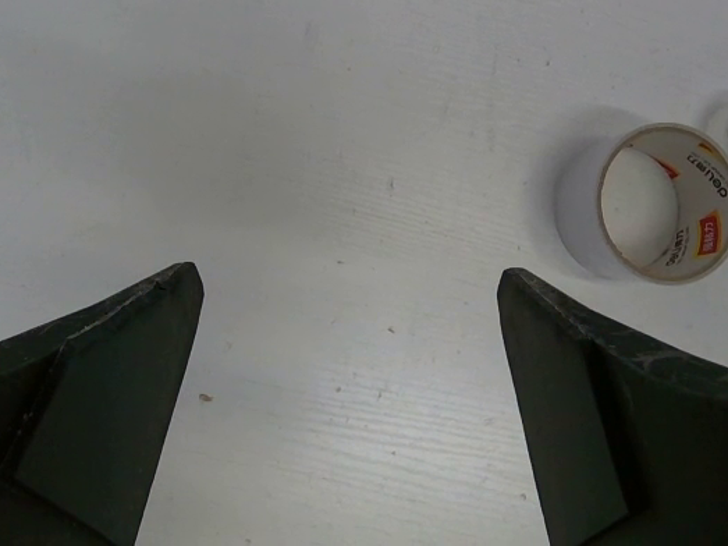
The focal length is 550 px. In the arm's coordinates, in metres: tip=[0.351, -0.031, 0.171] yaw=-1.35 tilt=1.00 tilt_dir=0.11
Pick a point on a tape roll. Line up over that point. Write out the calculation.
Tape roll: pixel (700, 170)
Where the gripper would land: (314, 277)
Error right in the image ~ 0.213 m
Error up in the image ~ 0.059 m
Image right, in the arm's axes = (cos(yaw), sin(yaw)) = (cos(-1.35), sin(-1.35)) = (0.219, -0.976)
Image up, in the arm's axes = (-sin(yaw), cos(yaw)) = (0.976, 0.219)
Move = error right * image right + error up * image up = 0.213 * (0.219, -0.976) + 0.059 * (0.976, 0.219) = (0.104, -0.195) m
Goal = tip + move = (0.351, -0.031) + (0.104, -0.195) = (0.455, -0.226) m
Distance to move = sqrt(0.104**2 + (-0.195)**2) = 0.221 m
Lined up before moving (within 0.02 m)? 0.221 >= 0.02, so no
